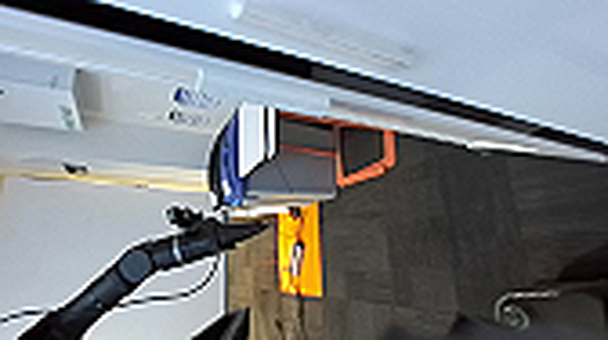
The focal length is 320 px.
Query: Tell me how far into the scene the point at (494, 302) sits, measured from the camera. I need it in centimeters.
Result: 108 cm
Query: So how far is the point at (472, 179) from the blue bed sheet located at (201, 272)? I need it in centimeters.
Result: not in the image
